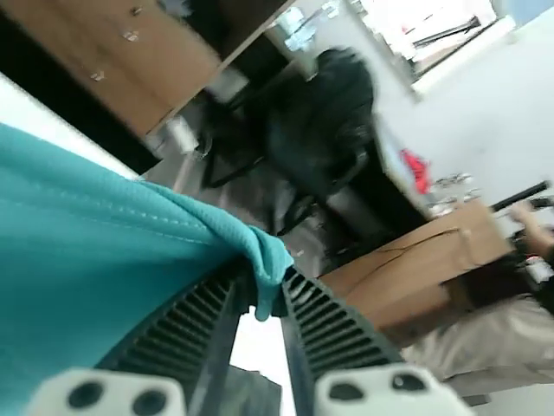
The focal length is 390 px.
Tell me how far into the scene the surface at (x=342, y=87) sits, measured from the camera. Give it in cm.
Around 187.4 cm.

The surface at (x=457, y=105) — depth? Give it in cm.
Around 270.6 cm.

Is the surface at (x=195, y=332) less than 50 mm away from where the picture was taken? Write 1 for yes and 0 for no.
0

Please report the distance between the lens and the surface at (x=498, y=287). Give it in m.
Around 1.575 m.

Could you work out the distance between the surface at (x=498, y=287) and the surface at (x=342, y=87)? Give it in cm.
Around 110.7 cm.

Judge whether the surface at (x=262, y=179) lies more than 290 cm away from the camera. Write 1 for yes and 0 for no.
0

